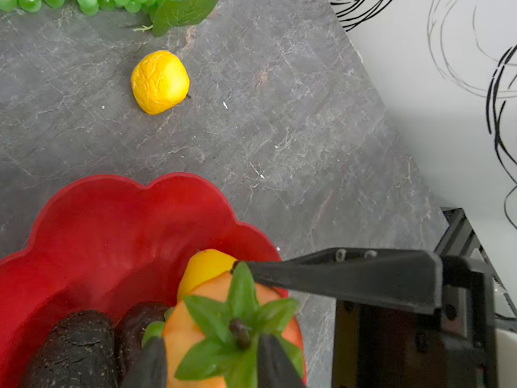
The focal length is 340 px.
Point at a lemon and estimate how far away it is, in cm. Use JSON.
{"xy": [161, 81], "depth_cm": 30.9}
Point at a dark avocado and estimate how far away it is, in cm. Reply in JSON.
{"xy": [70, 384], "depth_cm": 19.3}
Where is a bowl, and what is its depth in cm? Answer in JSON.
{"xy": [117, 233], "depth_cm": 27.2}
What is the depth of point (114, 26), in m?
0.356
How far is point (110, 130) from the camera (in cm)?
31.7
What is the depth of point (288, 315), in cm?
11.9
